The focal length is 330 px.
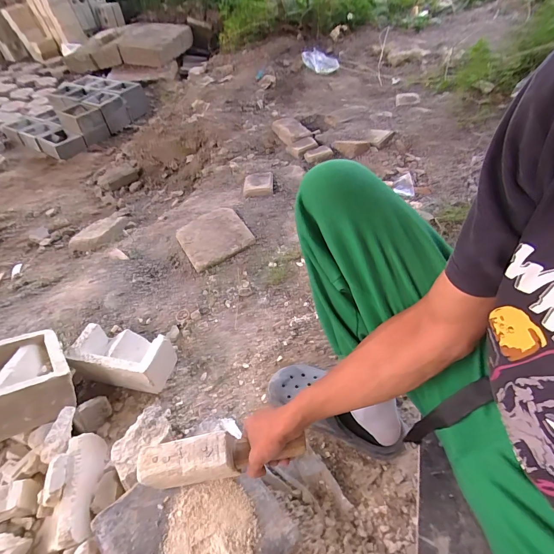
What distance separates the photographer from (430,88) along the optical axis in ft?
5.142

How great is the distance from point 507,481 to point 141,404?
26.62 inches

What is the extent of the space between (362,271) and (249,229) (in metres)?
0.623

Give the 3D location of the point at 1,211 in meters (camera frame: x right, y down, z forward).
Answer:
(-1.399, -0.333, 1.662)

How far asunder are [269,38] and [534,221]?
2.224 meters

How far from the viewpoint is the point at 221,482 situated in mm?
540

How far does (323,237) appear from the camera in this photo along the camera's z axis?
441 millimetres

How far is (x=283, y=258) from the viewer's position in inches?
37.51

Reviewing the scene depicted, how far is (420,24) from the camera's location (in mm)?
2023

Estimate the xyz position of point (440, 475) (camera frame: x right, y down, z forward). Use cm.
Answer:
(24.0, 29.1, 48.0)

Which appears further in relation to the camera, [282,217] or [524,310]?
[282,217]

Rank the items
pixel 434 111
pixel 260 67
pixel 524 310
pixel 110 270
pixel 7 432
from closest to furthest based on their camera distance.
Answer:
pixel 524 310 → pixel 7 432 → pixel 110 270 → pixel 434 111 → pixel 260 67

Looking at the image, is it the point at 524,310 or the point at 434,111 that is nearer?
the point at 524,310

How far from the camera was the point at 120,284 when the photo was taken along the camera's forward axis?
97.3cm

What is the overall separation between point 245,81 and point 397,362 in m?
1.816

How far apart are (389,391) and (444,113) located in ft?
4.329

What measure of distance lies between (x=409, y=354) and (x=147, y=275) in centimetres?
83.1

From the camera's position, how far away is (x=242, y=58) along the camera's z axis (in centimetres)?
190.6

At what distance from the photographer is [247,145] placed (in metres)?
1.495

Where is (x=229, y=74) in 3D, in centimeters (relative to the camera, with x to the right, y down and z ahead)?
(-26.9, -115.1, 186.1)

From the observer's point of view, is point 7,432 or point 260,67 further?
point 260,67

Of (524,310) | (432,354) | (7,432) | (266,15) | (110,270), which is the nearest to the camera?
(524,310)

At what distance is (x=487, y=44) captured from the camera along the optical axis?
1371mm
